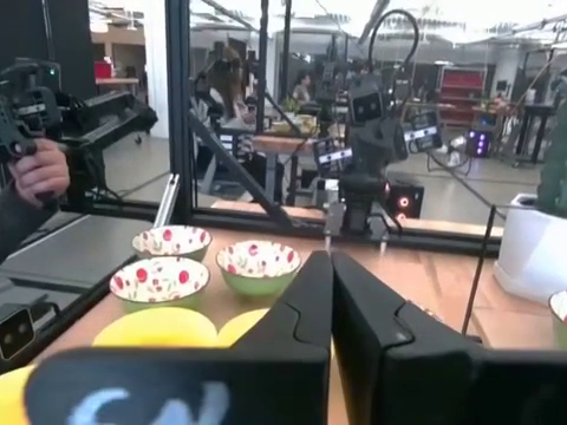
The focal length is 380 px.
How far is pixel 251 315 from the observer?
469mm

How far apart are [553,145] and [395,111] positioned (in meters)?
0.25

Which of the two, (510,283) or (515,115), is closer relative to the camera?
(510,283)

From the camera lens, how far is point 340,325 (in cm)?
8.5

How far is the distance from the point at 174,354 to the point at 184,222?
86.1 centimetres

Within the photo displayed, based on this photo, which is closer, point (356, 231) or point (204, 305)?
point (204, 305)

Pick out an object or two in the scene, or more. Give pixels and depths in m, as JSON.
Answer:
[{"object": "controller", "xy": [1, 125], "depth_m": 0.563}]

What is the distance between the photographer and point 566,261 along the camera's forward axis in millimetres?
569

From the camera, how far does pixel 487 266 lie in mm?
722

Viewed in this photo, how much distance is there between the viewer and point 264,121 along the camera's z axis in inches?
94.78

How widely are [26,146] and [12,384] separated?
0.37 metres

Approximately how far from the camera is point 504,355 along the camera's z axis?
3.4cm

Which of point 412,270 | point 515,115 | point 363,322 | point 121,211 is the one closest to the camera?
point 363,322

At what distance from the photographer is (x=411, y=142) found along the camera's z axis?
0.56 m

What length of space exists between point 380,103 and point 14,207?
60.3cm

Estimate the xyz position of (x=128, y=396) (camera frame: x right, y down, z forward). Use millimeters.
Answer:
(-14, 17, 36)

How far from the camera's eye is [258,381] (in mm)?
35

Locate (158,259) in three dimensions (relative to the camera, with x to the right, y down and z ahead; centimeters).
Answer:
(-18.9, 7.1, 58.4)
